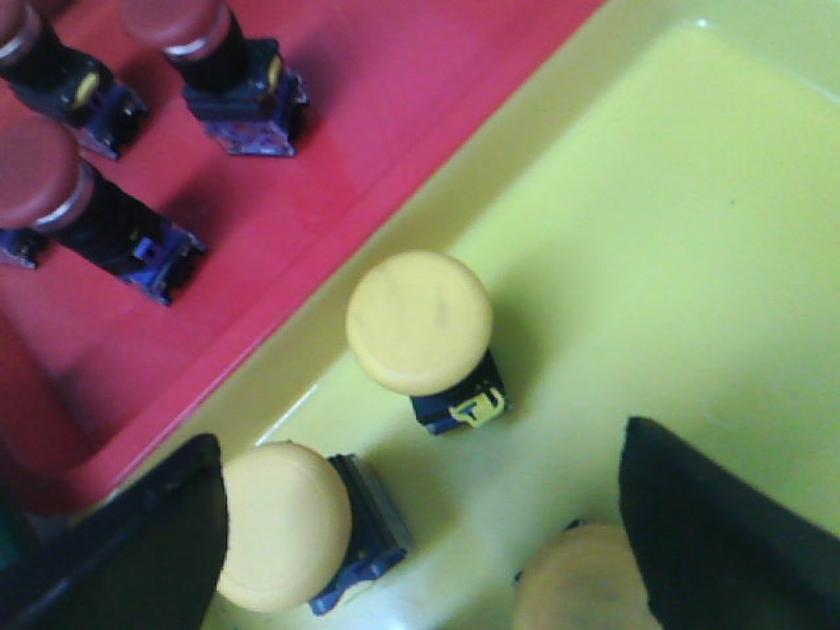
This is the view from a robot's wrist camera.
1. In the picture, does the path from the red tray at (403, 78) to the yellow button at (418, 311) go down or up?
Down
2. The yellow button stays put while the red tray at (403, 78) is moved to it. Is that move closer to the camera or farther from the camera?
Closer
